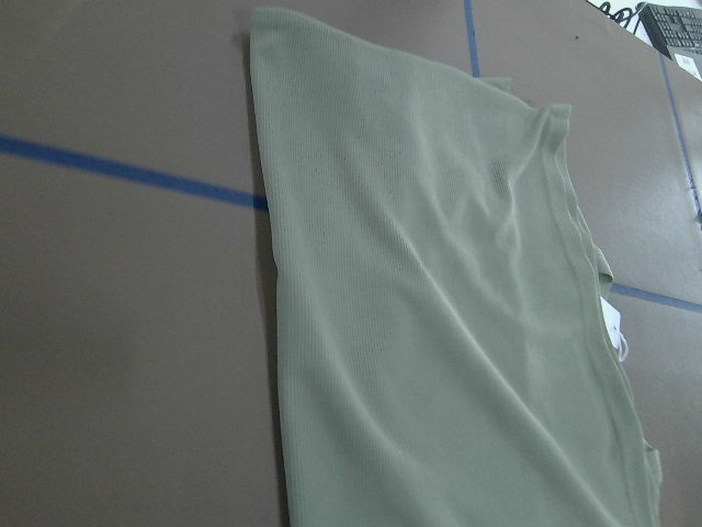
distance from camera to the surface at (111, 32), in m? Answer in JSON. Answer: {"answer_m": 0.293}
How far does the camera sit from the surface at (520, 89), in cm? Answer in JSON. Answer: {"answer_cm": 51.3}
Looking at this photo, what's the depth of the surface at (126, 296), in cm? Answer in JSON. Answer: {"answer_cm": 25.5}
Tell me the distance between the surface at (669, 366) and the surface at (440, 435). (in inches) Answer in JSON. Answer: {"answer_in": 12.6}
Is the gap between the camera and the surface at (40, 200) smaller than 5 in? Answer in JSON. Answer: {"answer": false}
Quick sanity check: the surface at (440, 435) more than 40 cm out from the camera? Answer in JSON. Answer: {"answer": false}
